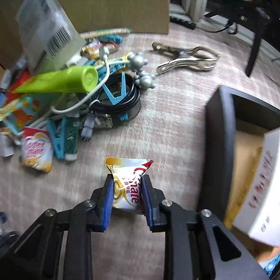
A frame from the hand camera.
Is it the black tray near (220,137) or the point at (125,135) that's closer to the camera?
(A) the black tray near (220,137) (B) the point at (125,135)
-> A
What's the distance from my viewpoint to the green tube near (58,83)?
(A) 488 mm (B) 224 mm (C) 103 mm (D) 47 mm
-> C
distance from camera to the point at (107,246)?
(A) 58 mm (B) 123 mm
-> B
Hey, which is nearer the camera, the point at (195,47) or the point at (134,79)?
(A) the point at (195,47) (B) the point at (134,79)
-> B
